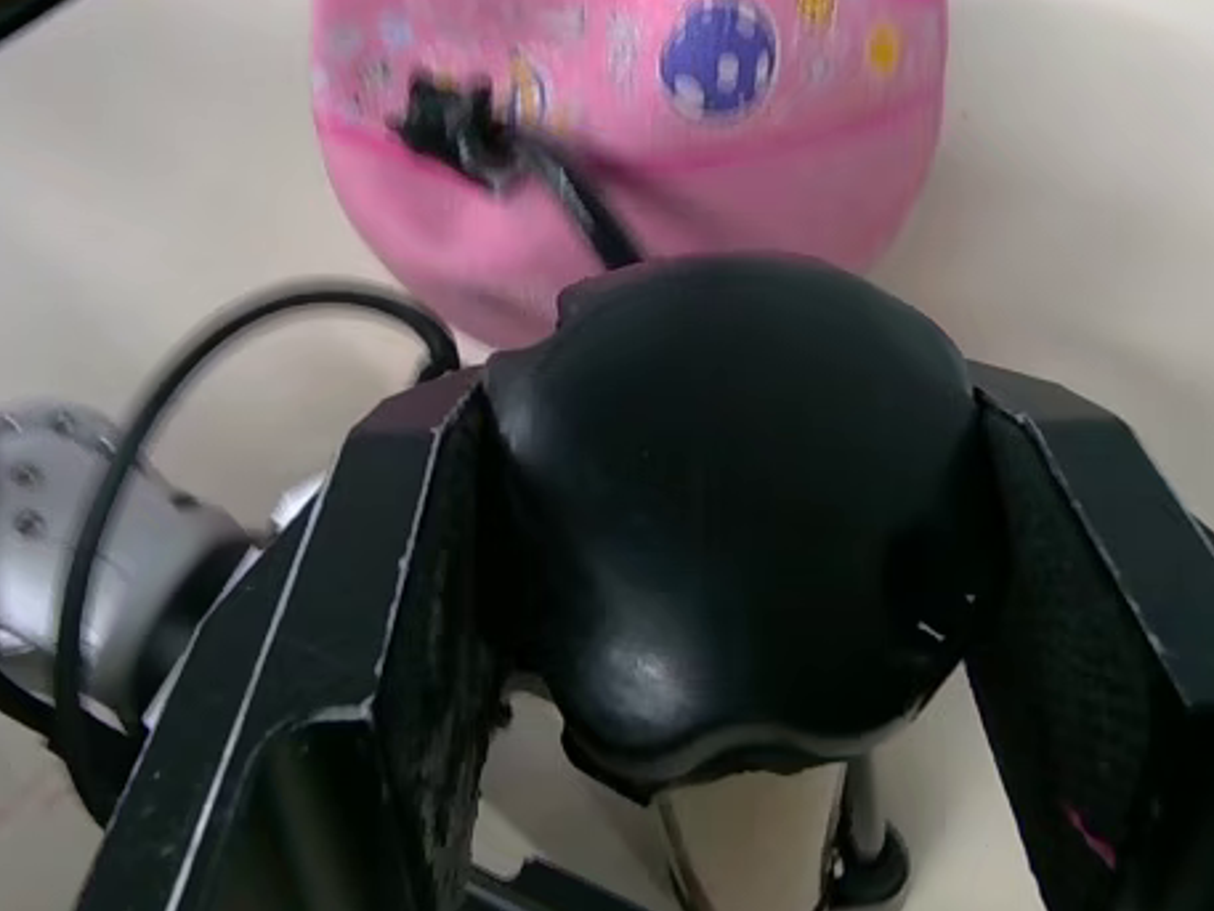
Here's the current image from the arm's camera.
Query: Before I pick it up, is the handle at pixel (x=726, y=495) wider than 20 mm?
Result: yes
Query: I want to know how far the handle at pixel (x=726, y=495) is from the camera.
Result: The camera is 73 mm from the handle at pixel (x=726, y=495).
